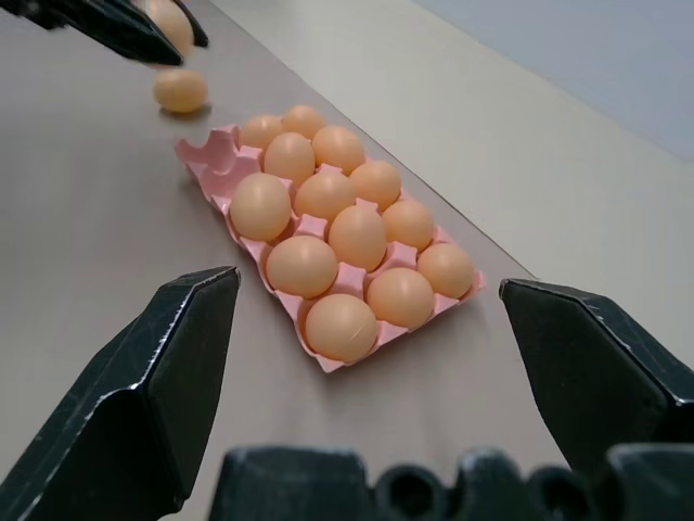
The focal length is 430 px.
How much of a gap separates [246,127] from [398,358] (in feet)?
0.71

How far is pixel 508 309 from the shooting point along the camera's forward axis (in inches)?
4.00

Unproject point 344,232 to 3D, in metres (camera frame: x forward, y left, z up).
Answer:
(0.276, -0.001, 0.017)

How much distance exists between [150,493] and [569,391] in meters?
0.07

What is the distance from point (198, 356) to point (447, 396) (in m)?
0.20

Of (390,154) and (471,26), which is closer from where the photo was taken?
(390,154)

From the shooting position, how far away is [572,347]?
74mm

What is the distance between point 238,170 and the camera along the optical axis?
0.32m

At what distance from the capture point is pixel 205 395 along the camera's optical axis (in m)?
0.08

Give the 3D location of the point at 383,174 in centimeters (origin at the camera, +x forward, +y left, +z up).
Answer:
(32.1, -3.1, 6.3)

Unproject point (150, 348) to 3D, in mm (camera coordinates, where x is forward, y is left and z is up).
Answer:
(61, 28, -13)

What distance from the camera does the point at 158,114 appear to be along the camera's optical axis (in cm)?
39.6

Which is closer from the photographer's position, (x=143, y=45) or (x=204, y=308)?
(x=204, y=308)

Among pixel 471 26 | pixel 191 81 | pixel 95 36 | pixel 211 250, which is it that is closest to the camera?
pixel 95 36

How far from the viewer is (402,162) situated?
1.339ft

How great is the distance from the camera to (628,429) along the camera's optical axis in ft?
0.20

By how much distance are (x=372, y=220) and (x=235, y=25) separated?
44.3 cm

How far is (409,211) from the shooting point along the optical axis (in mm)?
299

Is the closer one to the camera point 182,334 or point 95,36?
point 182,334

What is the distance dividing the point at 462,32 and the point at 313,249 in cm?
62.9

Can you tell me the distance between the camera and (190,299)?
0.236 feet

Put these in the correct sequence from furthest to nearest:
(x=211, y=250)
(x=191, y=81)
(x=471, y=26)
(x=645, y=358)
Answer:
(x=471, y=26), (x=191, y=81), (x=211, y=250), (x=645, y=358)

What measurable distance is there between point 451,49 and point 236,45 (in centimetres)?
32.6
